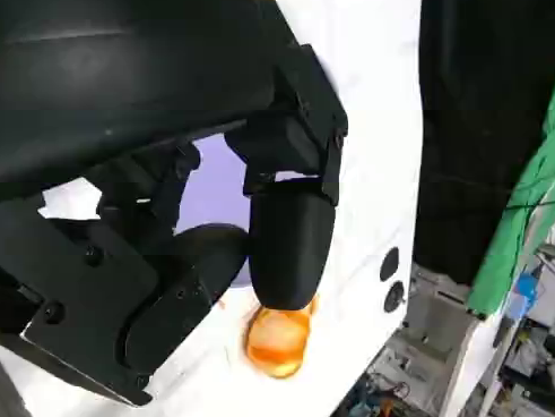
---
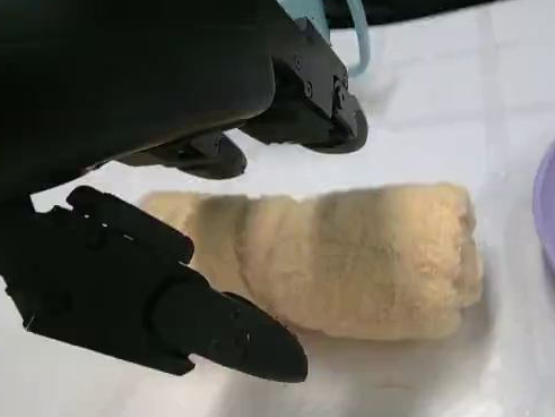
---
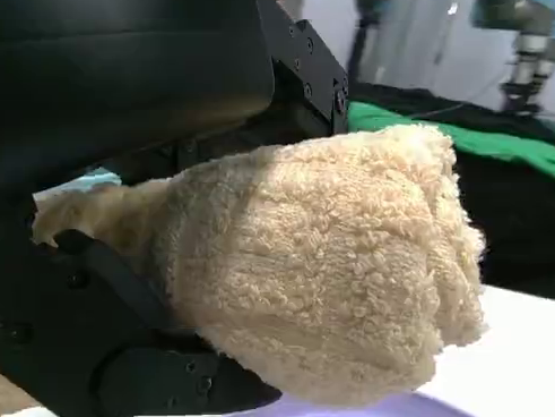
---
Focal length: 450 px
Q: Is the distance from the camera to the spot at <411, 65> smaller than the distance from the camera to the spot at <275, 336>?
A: No
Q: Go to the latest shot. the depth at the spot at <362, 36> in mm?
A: 722
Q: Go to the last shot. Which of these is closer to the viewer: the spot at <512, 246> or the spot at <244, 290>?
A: spot at <244, 290>
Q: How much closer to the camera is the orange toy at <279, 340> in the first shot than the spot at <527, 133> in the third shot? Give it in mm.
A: 553
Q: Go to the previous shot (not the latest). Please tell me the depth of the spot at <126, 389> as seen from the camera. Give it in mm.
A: 223
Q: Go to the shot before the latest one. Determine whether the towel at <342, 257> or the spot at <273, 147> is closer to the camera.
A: towel at <342, 257>
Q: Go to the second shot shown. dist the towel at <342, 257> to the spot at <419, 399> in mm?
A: 62
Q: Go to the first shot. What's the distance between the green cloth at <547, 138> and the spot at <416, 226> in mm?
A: 345
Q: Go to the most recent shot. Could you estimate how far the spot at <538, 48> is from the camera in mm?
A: 1044
